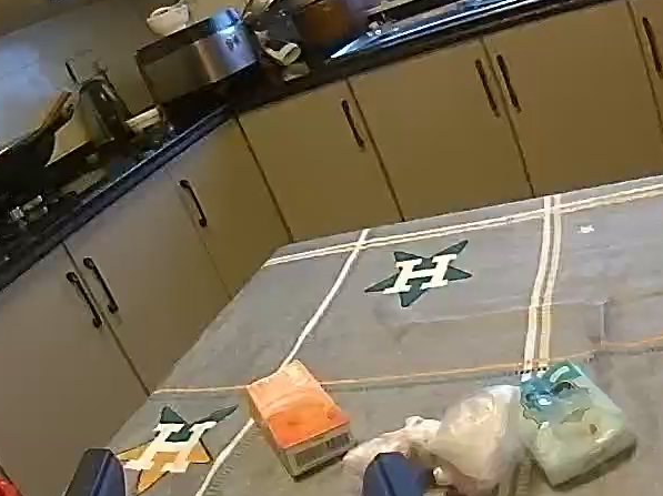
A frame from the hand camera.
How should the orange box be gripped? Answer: Gently, by its opposite sides.
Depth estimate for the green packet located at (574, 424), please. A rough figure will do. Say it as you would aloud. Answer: thirty-three centimetres
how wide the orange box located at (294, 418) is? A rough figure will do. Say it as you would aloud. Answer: five centimetres
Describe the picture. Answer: A kitchen with beige cabinets and a dark countertop stands behind a table with a grey star-patterned cloth, on which sit a small orange box, a crumpled whitish plastic bag and a teal-green packet.
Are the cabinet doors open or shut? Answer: The cabinet doors are shut.
